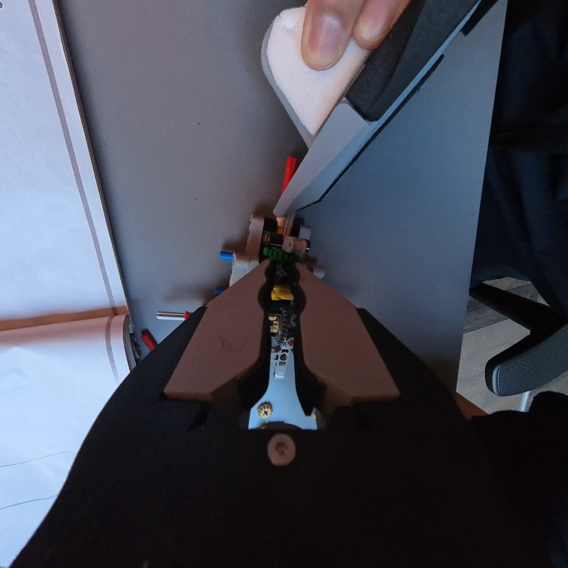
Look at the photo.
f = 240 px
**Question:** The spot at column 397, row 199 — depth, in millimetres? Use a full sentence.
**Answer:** In camera coordinates, the spot at column 397, row 199 has a depth of 185 mm.

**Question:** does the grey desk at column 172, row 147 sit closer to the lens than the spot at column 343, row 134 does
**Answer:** no

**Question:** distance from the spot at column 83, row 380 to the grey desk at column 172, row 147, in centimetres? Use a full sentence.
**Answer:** Measured in 3D, the distance from the spot at column 83, row 380 to the grey desk at column 172, row 147 is 13.8 cm.

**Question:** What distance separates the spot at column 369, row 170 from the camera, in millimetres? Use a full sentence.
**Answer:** The spot at column 369, row 170 appears at a camera distance of 172 mm.

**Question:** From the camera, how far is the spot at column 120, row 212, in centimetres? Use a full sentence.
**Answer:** The range from the camera to the spot at column 120, row 212 is 13.3 cm.

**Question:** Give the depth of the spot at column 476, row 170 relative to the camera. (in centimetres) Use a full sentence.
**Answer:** The spot at column 476, row 170 is at a depth of 20.2 cm.

